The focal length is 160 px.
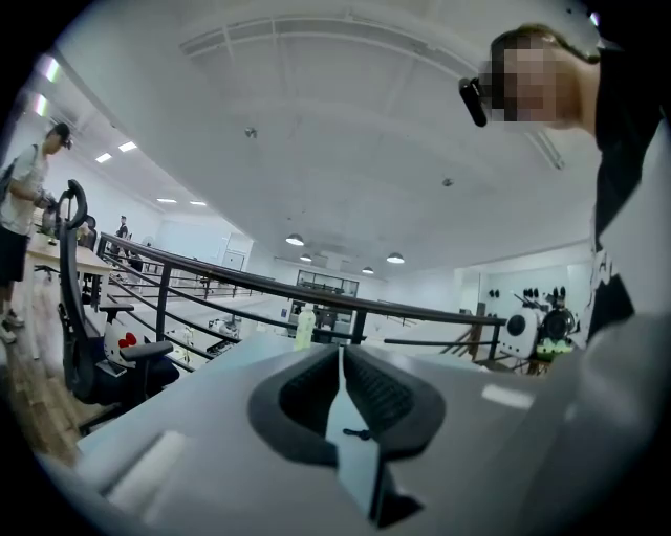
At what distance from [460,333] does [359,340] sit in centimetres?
317.1

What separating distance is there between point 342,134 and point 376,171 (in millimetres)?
1081

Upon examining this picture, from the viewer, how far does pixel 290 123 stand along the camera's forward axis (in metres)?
2.11

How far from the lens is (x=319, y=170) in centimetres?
323.7

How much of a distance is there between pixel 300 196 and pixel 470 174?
4.19 meters

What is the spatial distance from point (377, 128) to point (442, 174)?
1.63 metres

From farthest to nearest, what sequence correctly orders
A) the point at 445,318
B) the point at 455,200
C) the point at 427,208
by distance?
the point at 427,208 → the point at 455,200 → the point at 445,318

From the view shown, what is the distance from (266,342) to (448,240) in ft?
16.22

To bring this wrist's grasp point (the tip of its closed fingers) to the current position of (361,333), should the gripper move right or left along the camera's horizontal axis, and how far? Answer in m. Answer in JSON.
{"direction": "right", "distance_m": 0.117}

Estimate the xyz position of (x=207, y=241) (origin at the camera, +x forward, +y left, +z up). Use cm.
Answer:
(495.4, 514.9, 98.6)

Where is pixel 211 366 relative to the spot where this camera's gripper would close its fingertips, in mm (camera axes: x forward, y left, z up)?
(206, 364, -222)

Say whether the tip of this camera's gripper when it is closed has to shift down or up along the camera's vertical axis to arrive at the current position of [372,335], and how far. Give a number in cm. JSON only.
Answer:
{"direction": "down", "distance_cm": 21.2}

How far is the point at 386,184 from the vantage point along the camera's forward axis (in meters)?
3.36

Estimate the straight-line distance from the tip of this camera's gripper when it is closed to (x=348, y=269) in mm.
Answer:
8073

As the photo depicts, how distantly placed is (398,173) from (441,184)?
1.01 meters

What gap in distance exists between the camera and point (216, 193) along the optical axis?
112.37 inches

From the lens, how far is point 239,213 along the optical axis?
13.068ft

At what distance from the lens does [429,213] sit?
393.4 cm

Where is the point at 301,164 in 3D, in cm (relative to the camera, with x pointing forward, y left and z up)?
(310.7, 88.9, 228.2)

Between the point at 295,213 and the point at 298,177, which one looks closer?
the point at 298,177

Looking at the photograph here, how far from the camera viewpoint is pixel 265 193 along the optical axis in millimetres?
4064

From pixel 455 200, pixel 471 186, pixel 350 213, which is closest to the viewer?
pixel 471 186

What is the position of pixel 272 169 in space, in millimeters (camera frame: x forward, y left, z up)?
(3237, 1651, 2341)

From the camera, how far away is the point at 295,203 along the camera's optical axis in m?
4.56

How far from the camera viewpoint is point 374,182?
11.105 ft

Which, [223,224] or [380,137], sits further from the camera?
[223,224]

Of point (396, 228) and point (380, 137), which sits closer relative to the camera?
point (380, 137)
